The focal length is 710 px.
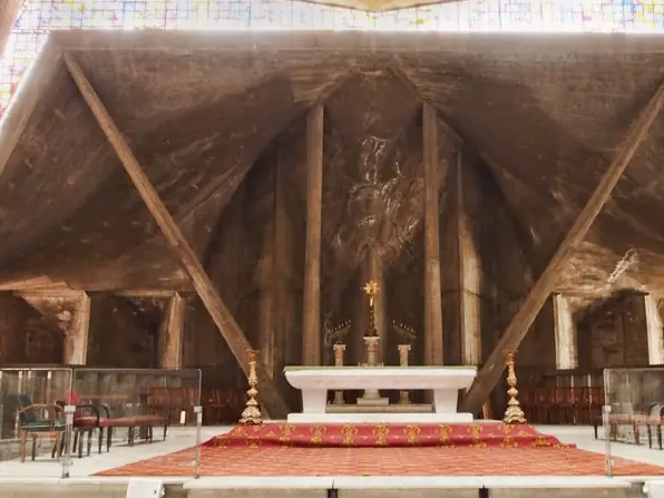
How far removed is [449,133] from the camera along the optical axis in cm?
1363

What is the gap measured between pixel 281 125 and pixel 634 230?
6688 millimetres

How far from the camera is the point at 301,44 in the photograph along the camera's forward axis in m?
10.7

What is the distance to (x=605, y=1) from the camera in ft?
38.8

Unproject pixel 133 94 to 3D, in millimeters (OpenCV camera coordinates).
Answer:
(-3041, -2371, 11033)

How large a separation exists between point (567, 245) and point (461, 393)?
2957mm

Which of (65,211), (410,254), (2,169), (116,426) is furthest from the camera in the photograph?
(410,254)

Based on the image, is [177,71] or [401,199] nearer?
[177,71]

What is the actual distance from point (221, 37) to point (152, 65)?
1130 millimetres

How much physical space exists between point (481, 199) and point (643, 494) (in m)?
10.0

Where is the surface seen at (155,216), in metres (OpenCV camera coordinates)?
(-2.71, -0.49, 11.01)

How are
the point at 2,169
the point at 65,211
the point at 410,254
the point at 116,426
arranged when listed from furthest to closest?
the point at 410,254 > the point at 65,211 > the point at 2,169 > the point at 116,426

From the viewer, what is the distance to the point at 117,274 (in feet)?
44.2

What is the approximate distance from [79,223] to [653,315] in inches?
425

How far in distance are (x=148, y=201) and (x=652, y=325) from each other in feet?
31.5

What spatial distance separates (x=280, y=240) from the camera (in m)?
13.8

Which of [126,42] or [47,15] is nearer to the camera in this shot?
[126,42]

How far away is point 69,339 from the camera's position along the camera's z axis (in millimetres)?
14009

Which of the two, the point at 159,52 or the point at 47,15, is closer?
the point at 159,52

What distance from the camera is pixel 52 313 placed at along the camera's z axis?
14.1 m

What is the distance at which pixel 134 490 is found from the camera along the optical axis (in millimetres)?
4769

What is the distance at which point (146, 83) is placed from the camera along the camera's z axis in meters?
10.9

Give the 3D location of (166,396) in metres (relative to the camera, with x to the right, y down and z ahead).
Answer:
(-1.73, 1.54, 7.48)
